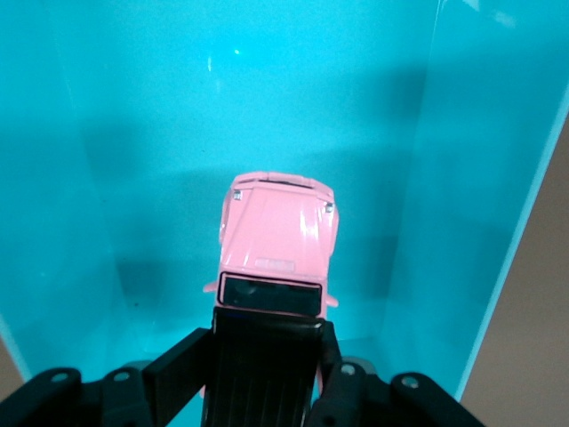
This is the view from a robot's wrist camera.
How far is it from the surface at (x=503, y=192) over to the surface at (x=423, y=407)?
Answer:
11.5cm
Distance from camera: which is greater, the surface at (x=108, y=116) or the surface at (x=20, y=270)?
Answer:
the surface at (x=108, y=116)
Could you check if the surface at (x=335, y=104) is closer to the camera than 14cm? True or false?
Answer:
false
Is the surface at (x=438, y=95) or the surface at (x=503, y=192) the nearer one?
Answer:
the surface at (x=503, y=192)
